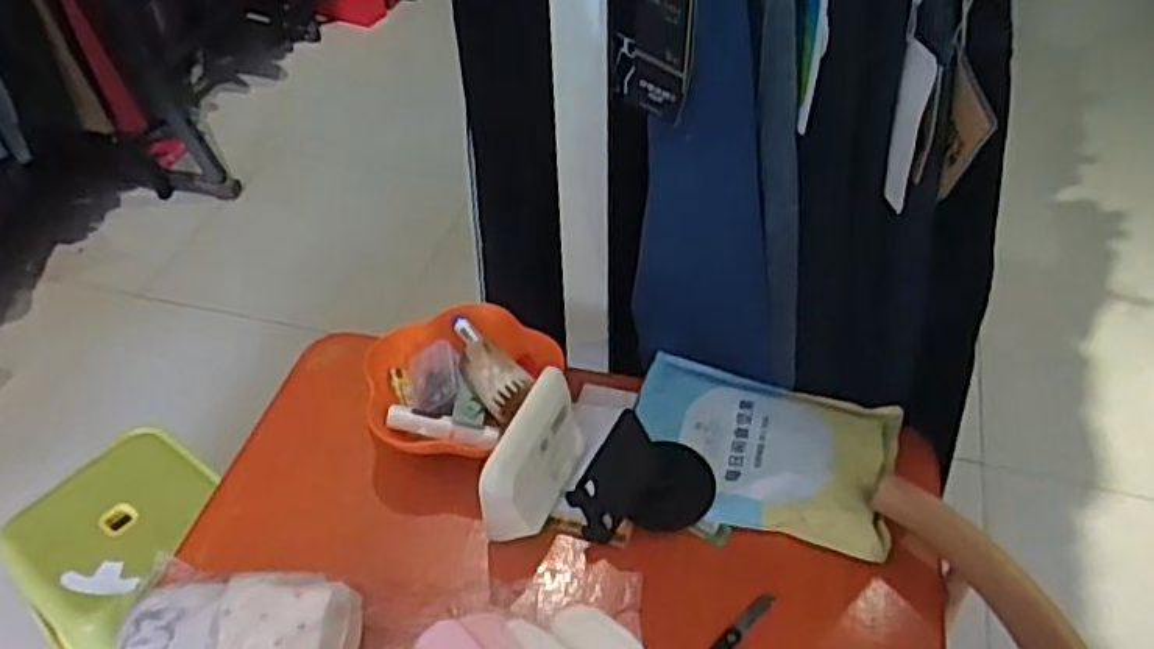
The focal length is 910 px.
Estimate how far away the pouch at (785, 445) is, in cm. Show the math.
Opposite edges: (635, 408), (894, 466)
Actual size ≈ 25.2 cm
Size in pixels = √((894 - 635)² + (466 - 408)²) = 265 px
Distance = focal length × actual size / size in pixels = 910 × 25.2 / 265 = 86.5 cm
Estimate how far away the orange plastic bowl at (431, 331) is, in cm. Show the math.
Opposite edges: (364, 365), (565, 365)
Actual size ≈ 19.8 cm
Size in pixels = 565 - 364 = 201 px
Distance = focal length × actual size / size in pixels = 910 × 19.8 / 201 = 89.6 cm
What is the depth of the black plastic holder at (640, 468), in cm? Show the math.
Opposite edges: (676, 441), (605, 543)
Actual size ≈ 10.9 cm
Size in pixels = √((676 - 605)² + (543 - 441)²) = 124 px
Distance = focal length × actual size / size in pixels = 910 × 10.9 / 124 = 80.0 cm
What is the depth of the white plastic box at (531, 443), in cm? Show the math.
Opposite edges: (571, 397), (488, 538)
Actual size ≈ 14.4 cm
Size in pixels = √((571 - 488)² + (538 - 397)²) = 164 px
Distance = focal length × actual size / size in pixels = 910 × 14.4 / 164 = 79.9 cm
